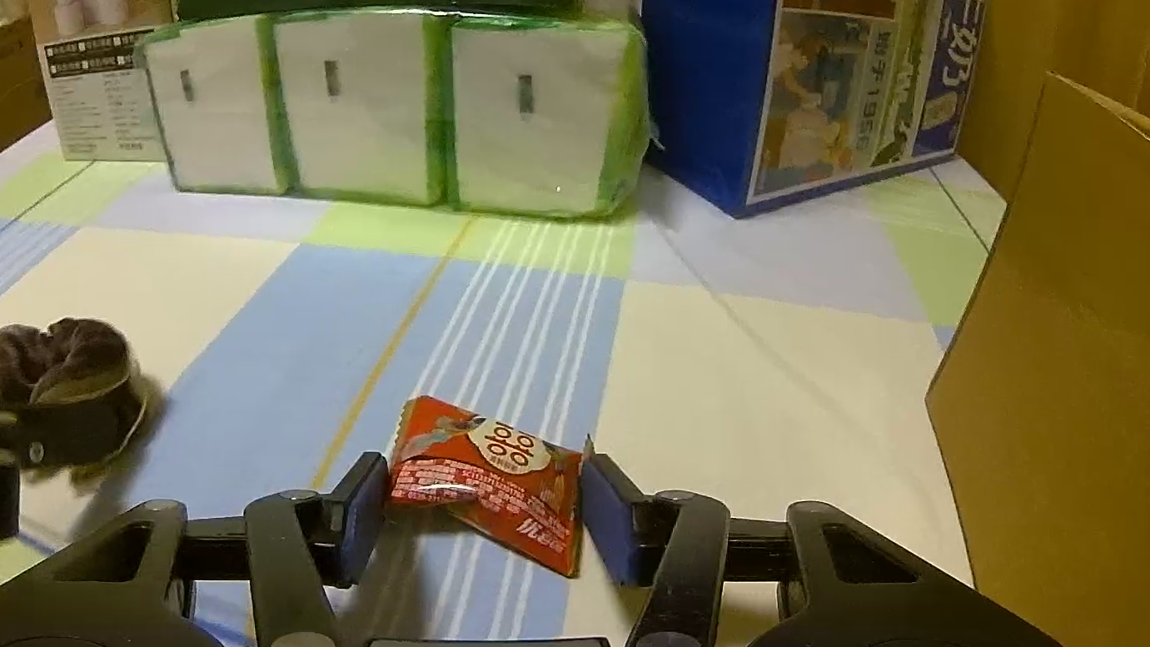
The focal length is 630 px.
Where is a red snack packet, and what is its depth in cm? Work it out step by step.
Position in the image: (497, 477)
Edges: (475, 527), (514, 429)
Size in the image = √((514 - 475)² + (527 - 429)²) = 105 px
Actual size ≈ 2.6 cm
Depth = focal length × actual size / size in the image = 630 × 2.6 / 105 = 15.6 cm
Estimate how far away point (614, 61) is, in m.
0.240
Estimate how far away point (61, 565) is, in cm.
6.4
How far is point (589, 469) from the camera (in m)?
0.130
